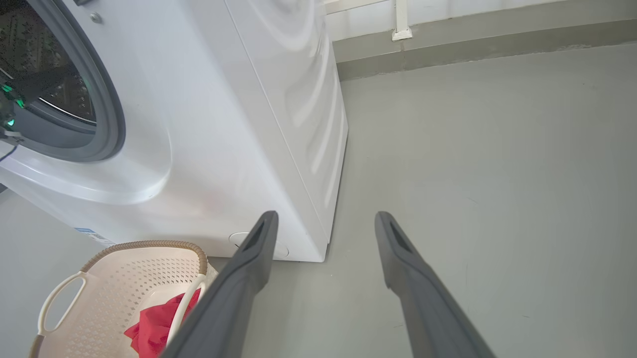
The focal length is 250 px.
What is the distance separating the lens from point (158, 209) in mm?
386

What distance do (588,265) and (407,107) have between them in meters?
0.51

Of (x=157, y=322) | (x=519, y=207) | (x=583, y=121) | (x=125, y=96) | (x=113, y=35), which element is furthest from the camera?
(x=583, y=121)

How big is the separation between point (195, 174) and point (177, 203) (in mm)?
97

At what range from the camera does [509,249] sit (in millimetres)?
384

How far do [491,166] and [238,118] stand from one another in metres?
0.51

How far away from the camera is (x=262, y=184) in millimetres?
292

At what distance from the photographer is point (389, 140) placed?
0.63 meters

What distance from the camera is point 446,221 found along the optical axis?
44.6 centimetres

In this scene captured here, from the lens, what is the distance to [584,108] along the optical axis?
0.53 metres

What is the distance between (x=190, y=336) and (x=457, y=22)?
1.08 metres

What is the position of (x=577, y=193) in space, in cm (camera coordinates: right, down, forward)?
(45.8, 2.5, 41.1)

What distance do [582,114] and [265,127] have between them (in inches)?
27.85

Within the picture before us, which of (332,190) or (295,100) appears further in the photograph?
(332,190)

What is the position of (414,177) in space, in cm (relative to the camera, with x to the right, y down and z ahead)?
(21.2, -0.3, 53.1)

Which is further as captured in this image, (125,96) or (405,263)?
(125,96)

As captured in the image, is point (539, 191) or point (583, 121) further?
point (583, 121)

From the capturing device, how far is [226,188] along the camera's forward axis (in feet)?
1.02

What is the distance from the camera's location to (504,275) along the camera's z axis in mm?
363

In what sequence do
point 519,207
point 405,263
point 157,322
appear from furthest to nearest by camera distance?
point 519,207 > point 157,322 > point 405,263

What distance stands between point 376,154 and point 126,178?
0.50 metres

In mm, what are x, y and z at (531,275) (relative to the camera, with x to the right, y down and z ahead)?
(319, 144, 352)

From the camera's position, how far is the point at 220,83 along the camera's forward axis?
0.20m
